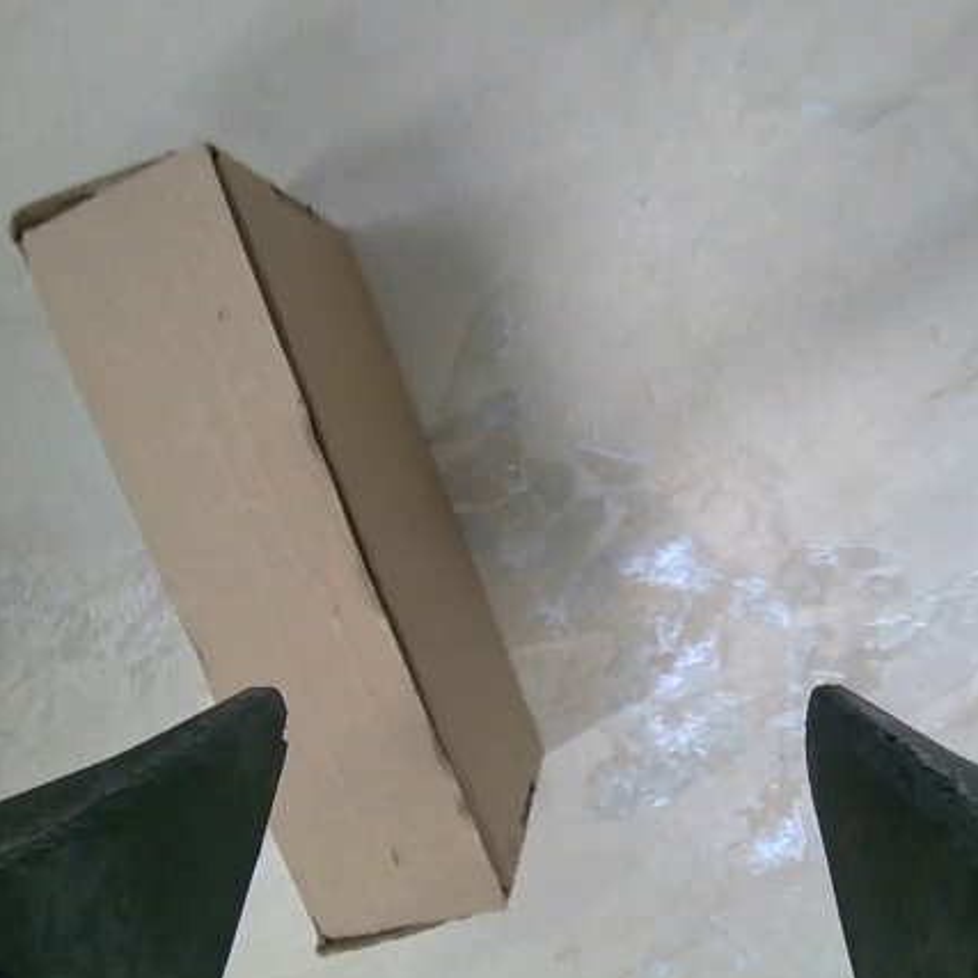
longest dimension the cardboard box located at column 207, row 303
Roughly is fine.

Approx. 18 centimeters

